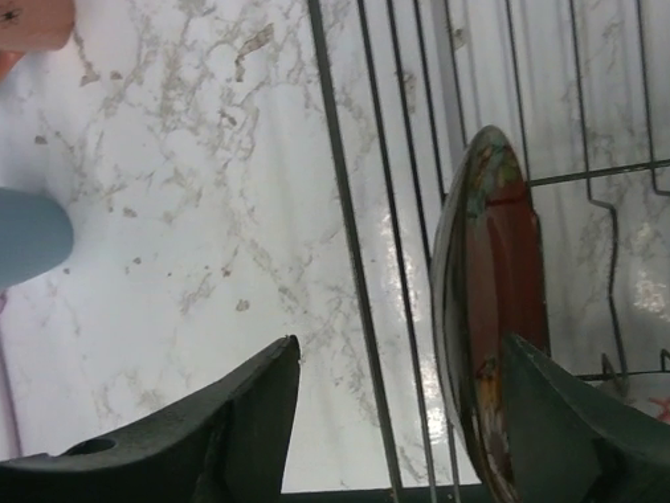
From the salmon-pink mug at pixel (23, 11), the jaws are off to the right as seen in the photo.
to line up with the gripper, the light-blue cup at pixel (23, 237) should go in the frame to the right.
Vertical direction in the photo, the light-blue cup at pixel (23, 237) to the salmon-pink mug at pixel (23, 11): up.
